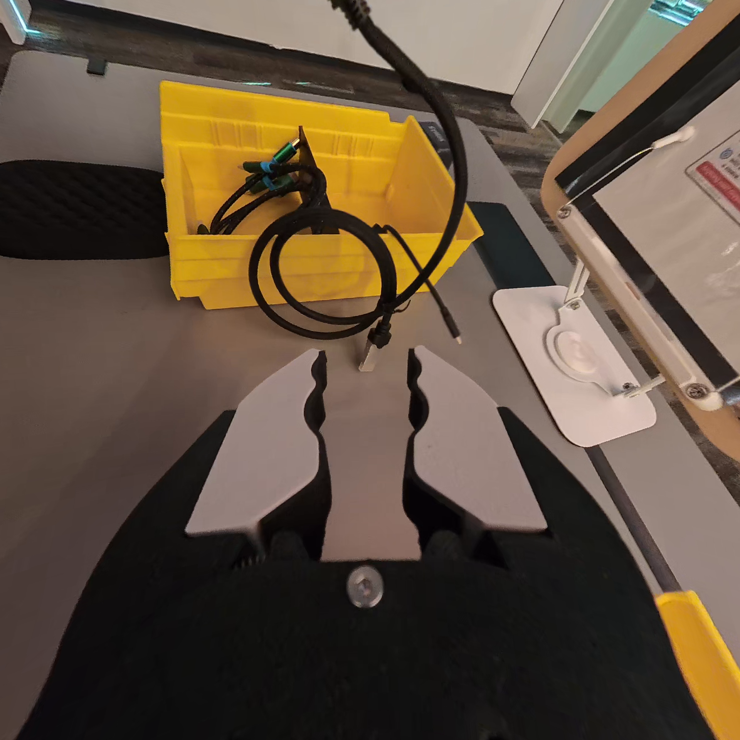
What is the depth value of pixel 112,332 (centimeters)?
28.2 centimeters

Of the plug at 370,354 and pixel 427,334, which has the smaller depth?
the plug at 370,354

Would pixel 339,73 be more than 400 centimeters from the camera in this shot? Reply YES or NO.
NO

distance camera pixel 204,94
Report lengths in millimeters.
314 millimeters

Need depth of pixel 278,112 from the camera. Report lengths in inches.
13.6 inches

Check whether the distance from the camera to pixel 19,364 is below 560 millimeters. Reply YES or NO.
YES

